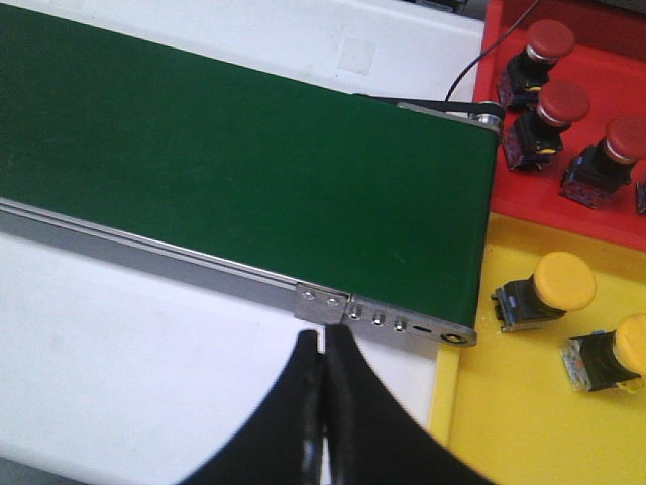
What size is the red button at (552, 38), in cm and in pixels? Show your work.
True size ≈ 3.6 cm
Edge pixels: (528, 38), (574, 38)
Size in pixels = 574 - 528 = 46 px
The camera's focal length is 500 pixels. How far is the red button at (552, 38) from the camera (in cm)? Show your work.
Distance from the camera = focal length × true size / size in pixels = 500 × 3.6 / 46 = 39.1 cm
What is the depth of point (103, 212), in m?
0.309
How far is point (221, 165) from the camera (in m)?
0.331
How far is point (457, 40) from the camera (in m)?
0.494
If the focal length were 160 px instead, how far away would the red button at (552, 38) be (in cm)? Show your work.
Distance from the camera = focal length × true size / size in pixels = 160 × 3.6 / 46 = 12.5 cm
